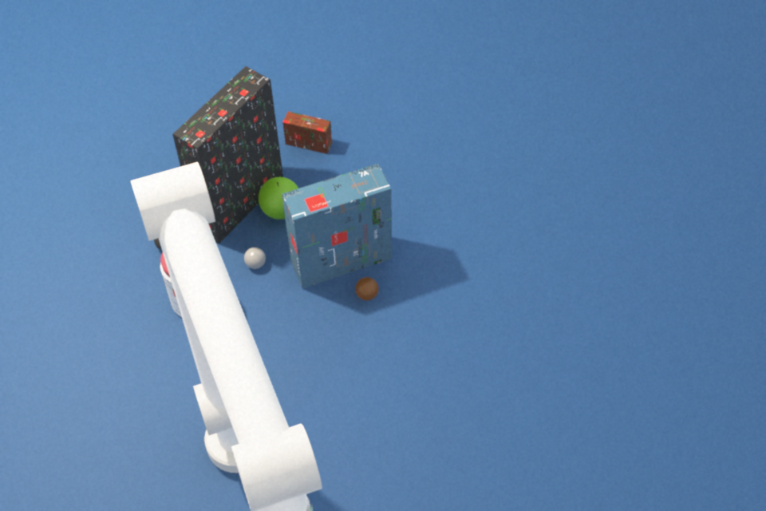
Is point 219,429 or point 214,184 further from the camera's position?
point 214,184

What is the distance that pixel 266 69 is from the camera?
2.464 metres

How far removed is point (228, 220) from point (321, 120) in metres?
0.279

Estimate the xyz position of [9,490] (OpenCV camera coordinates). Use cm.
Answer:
(-61.9, 38.9, 192.3)

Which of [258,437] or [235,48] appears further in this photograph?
[235,48]

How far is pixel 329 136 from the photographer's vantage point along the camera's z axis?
231.3 cm

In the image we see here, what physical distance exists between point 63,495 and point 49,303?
386 mm

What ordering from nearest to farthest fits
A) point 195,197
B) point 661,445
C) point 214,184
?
point 195,197, point 661,445, point 214,184

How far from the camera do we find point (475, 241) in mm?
2201

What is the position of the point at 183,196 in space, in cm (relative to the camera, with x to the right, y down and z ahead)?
(-25.2, -7.5, 146.8)

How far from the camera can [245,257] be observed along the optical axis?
2.149 m

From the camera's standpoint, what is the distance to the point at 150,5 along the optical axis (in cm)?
257.9

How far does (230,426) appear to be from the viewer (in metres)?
1.824

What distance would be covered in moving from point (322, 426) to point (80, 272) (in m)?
0.562

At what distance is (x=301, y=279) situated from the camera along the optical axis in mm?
2117

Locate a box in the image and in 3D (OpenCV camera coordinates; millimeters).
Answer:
(339, 225), at (-76, -52, 2032)

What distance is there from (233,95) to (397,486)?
0.733m

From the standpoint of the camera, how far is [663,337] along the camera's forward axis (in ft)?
6.808
